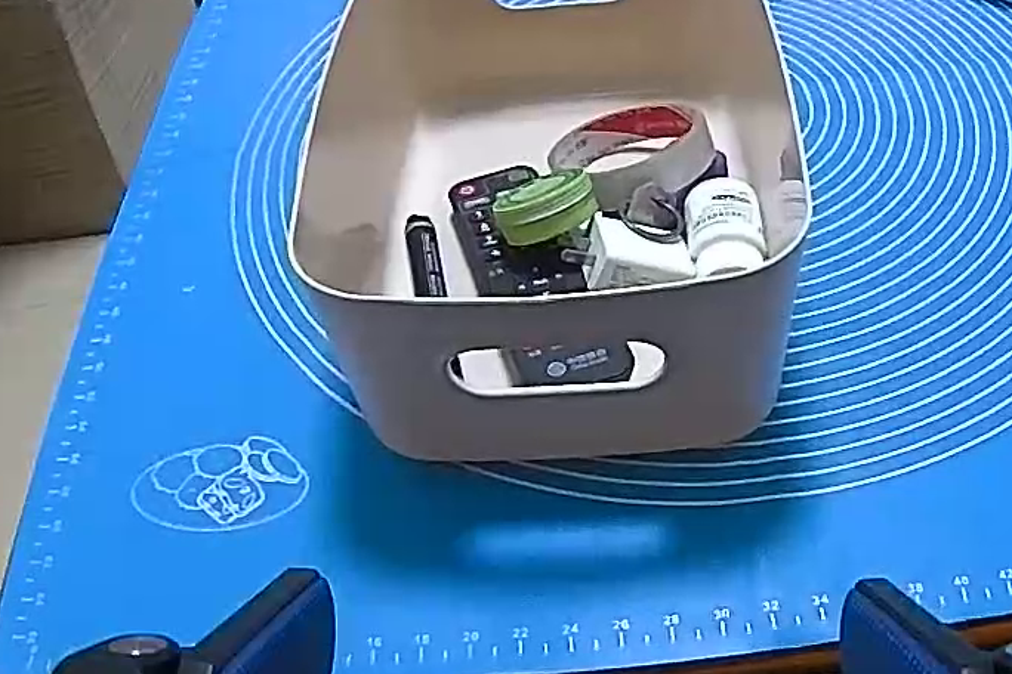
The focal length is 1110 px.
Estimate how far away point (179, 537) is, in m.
0.46
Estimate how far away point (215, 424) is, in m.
0.50
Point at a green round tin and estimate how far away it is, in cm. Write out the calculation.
Position in the image: (543, 212)
Edges: (492, 222), (596, 197)
Apparent size = sqrt((596 - 492)**2 + (222 - 197)**2) = 107 px
True size ~ 4.9 cm
Distance = focal length * true size / apparent size = 1110 * 4.9 / 107 = 50.8 cm
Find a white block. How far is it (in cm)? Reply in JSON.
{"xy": [632, 256], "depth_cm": 50.2}
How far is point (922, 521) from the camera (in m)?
0.44
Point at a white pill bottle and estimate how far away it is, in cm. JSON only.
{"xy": [721, 226], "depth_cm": 51.0}
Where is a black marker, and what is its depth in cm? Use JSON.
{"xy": [425, 256], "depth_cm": 54.3}
